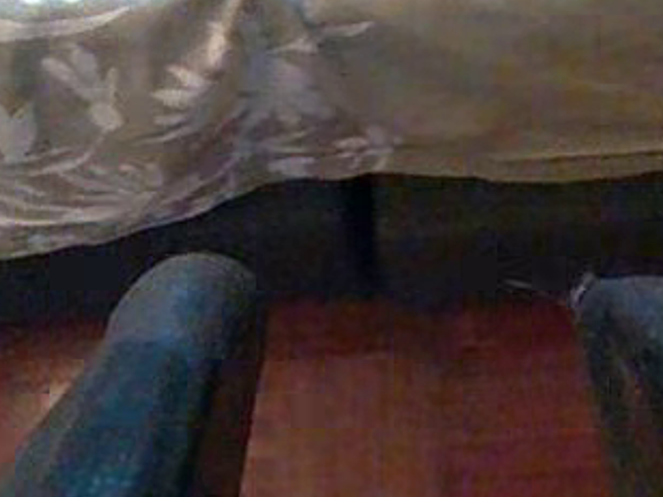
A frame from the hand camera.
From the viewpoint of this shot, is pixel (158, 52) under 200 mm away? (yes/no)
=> no
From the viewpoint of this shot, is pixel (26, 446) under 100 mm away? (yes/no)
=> yes
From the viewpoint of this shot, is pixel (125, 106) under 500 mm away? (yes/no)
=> yes
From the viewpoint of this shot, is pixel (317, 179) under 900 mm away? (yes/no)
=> yes
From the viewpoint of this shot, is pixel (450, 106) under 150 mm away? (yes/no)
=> no
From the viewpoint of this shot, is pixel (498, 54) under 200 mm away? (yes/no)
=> no
